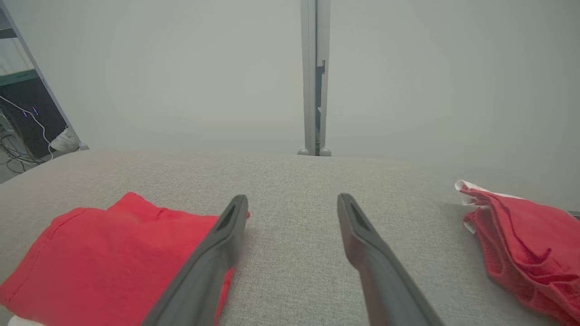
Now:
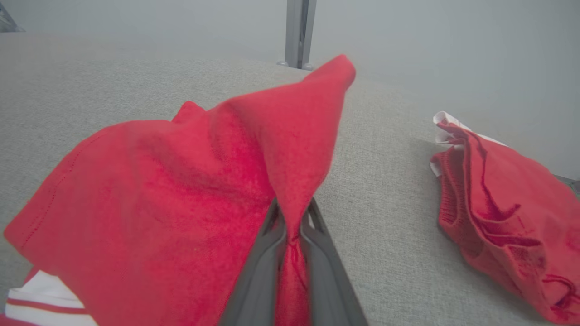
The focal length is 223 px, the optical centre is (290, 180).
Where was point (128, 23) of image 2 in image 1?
[175, 134]
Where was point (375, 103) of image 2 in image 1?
[398, 177]
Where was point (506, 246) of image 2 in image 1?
[552, 284]
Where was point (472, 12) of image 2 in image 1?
[455, 92]
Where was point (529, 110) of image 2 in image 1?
[534, 159]
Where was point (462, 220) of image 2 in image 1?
[509, 268]
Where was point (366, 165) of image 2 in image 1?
[410, 231]
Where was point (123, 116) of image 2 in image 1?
[203, 212]
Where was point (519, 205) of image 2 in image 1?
[550, 249]
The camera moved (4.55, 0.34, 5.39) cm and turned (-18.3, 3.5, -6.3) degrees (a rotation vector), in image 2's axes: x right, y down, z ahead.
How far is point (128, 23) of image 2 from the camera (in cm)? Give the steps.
Same point in image 1: (175, 134)
Lens distortion: too large to triangulate
Depth by eye ~ 64.4 cm
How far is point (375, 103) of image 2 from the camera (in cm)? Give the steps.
Same point in image 1: (398, 177)
Lens distortion: small
Corrected for the turn = (398, 177) rotated by (18.3, -3.5, 6.3) degrees = (390, 116)
Disparity in x = 390 - 375 = 15 px
Pixels from centre = 390 - 290 = 100 px
Depth = (focal length * move right - pixels from centre * move ahead) / disparity = (223 * 4.55 - 100 * 5.39) / 15 = (1014.65 - 539) / 15 = 475.65 / 15 = 31.7 cm
